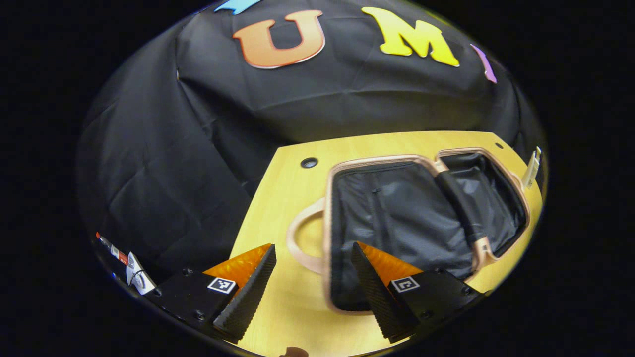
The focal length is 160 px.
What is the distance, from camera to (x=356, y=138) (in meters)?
0.504

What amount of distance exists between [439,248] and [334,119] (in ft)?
1.566

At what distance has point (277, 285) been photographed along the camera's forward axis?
172 millimetres

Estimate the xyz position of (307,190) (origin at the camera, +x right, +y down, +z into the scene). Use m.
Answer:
(-0.019, 0.024, 0.317)

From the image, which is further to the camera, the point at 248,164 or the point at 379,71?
the point at 248,164

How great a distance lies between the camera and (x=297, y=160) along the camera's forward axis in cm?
43.3

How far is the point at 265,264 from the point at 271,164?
37.4cm

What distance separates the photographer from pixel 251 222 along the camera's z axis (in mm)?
269

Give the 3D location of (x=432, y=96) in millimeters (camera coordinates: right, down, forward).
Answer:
(400, -331, 356)

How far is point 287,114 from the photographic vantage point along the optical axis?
461 millimetres

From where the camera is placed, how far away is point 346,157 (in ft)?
1.352

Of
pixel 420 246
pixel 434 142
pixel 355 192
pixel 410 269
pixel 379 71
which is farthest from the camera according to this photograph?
pixel 434 142

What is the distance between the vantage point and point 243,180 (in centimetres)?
60.4

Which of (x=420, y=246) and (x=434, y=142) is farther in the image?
(x=434, y=142)

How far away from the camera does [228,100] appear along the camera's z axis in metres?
0.404

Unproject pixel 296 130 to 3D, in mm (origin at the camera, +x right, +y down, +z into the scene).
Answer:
(-68, -194, 505)

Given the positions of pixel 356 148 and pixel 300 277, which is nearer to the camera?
pixel 300 277

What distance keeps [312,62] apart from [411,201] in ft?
1.566

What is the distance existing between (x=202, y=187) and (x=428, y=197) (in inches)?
25.21

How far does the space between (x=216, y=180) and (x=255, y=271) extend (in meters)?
0.530

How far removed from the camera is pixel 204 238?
458 millimetres

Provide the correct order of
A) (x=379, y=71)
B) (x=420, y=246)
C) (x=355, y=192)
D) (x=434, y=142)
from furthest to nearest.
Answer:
(x=434, y=142) > (x=379, y=71) > (x=355, y=192) > (x=420, y=246)

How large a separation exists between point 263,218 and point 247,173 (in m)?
0.398
